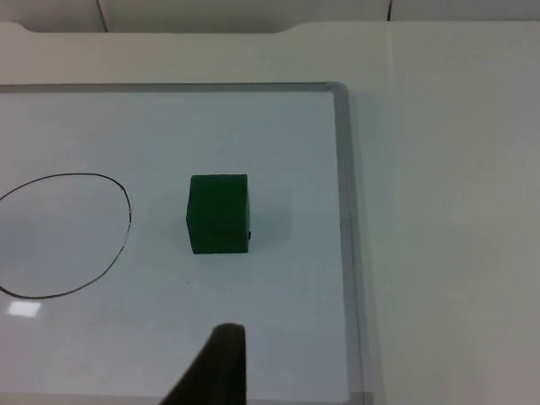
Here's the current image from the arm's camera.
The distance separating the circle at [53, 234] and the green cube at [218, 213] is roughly 0.168 metres.
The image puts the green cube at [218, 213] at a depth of 0.439 metres.
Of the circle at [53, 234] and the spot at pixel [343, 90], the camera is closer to the circle at [53, 234].
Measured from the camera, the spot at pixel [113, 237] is 0.491 metres away.
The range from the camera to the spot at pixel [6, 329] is 0.432 metres.
